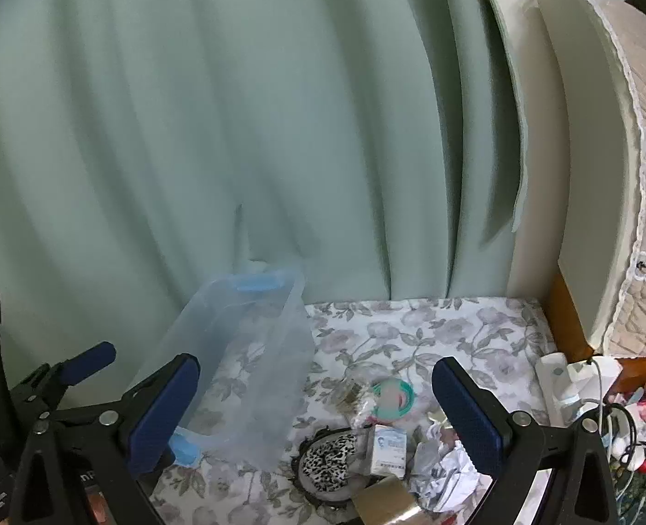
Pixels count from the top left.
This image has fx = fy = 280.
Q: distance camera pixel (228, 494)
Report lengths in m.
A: 0.294 m
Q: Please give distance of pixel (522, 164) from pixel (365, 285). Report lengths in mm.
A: 368 mm
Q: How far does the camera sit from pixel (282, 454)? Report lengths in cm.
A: 34.7 cm
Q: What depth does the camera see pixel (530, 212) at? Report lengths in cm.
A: 37.0 cm
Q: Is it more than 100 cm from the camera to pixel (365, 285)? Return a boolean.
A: false
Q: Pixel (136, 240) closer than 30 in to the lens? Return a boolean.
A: true
